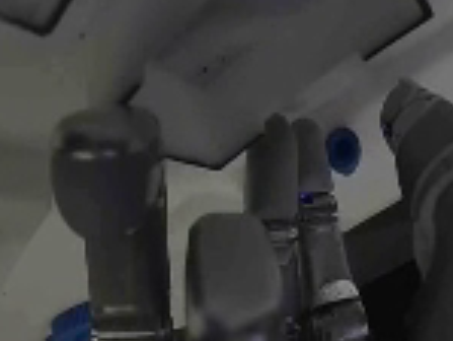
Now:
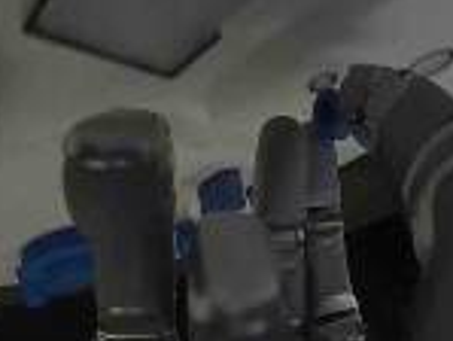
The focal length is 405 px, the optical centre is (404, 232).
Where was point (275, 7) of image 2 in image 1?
[303, 96]
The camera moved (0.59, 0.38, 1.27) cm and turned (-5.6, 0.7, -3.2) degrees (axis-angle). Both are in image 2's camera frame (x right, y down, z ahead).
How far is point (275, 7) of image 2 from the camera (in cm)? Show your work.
In image 1: (303, 96)
Lens distortion: too large to triangulate
Estimated depth ≈ 10.9 cm
